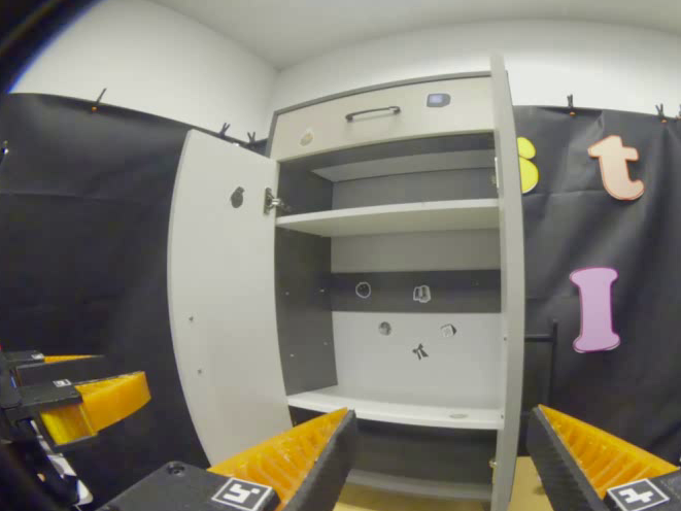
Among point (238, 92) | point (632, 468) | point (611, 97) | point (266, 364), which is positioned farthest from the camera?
point (238, 92)

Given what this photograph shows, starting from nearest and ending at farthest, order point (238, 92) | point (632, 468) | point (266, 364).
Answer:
point (632, 468) → point (266, 364) → point (238, 92)

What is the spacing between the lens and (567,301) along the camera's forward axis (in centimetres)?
86.0

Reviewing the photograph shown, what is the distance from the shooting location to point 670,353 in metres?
0.636

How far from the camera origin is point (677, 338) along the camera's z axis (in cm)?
62.9

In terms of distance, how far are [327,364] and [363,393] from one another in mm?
143

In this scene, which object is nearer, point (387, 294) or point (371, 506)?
point (371, 506)

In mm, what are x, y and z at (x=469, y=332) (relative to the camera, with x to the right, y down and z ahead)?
(341, 235, 815)

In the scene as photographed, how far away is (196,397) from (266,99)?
199.0cm

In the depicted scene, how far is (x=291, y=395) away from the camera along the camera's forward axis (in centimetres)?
75.1

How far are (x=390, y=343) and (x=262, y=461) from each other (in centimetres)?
86.5

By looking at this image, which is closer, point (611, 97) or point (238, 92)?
point (611, 97)

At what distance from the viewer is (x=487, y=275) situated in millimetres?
801

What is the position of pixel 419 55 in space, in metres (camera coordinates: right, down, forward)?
(0.328, -1.289, 1.503)

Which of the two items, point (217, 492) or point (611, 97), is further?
point (611, 97)

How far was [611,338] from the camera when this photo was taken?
29.88 inches

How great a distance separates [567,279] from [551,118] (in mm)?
713

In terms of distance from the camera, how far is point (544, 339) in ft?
2.823

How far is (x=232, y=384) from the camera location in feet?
1.927

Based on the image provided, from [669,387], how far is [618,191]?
843 millimetres

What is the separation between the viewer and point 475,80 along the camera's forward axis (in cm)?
54.3

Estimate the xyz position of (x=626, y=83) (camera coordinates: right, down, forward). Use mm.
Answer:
(1121, -931, 837)

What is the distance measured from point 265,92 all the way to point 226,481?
227.4cm
